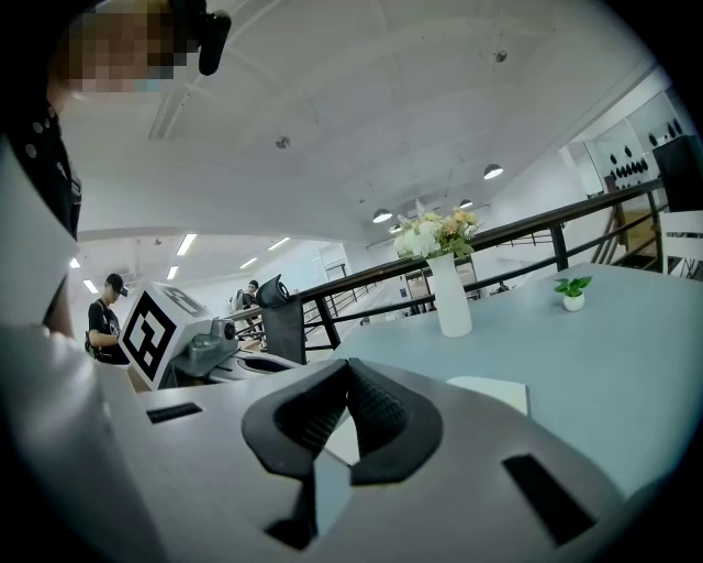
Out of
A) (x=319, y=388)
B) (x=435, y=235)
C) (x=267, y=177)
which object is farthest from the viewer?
(x=267, y=177)

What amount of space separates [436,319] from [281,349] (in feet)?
2.85

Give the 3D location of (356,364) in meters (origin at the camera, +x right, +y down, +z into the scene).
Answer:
(0.004, 0.053, 0.097)

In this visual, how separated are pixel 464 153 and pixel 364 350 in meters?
5.37

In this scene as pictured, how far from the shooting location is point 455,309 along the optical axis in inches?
16.29

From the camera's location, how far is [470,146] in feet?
10.00

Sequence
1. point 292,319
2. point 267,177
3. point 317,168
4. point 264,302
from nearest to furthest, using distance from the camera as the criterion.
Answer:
point 292,319 → point 264,302 → point 267,177 → point 317,168

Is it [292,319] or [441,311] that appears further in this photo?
[292,319]

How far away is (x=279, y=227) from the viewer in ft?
9.94

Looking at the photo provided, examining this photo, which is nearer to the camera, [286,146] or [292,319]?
[292,319]

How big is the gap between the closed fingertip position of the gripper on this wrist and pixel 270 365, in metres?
0.10

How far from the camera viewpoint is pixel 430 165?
3661 millimetres

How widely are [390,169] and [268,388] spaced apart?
15.257 ft

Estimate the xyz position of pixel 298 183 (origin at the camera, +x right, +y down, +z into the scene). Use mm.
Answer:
(-1048, -1926, 2969)

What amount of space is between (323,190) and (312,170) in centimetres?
79.3

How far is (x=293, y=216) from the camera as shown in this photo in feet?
10.65

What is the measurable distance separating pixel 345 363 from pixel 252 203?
10.162 ft

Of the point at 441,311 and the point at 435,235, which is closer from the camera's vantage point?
the point at 435,235

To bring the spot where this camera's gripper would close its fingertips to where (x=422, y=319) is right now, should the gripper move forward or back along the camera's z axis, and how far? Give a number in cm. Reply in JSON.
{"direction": "forward", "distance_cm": 52.2}

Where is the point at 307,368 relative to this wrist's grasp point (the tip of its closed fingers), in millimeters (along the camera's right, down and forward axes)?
(-18, -1, -18)

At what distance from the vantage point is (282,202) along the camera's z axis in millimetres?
2883

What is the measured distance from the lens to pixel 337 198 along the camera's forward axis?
4.02m

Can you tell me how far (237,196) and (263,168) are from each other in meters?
0.59

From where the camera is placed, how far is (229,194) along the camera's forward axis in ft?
6.56

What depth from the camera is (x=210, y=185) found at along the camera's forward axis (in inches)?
67.58

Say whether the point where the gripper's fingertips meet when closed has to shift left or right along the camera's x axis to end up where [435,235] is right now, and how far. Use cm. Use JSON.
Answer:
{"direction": "right", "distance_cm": 21.3}

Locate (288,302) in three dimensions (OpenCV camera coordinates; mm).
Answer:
(-356, 135, 911)
